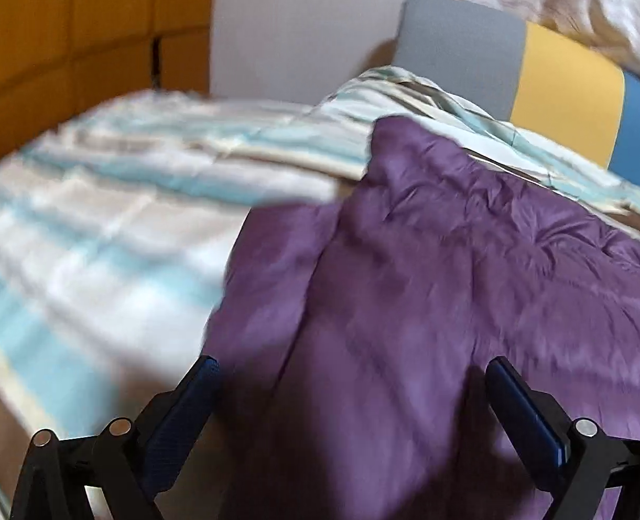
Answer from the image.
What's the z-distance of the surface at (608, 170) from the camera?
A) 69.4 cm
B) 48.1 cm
A)
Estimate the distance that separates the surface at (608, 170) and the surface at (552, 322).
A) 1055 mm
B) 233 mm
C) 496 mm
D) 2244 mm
A)
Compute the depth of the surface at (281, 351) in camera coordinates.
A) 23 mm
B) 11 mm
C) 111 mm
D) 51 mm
C)
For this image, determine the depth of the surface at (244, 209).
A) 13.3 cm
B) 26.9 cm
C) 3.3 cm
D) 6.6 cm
B)
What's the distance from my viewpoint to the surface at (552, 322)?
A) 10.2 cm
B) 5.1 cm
A)
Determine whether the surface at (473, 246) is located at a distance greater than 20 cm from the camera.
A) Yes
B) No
B)
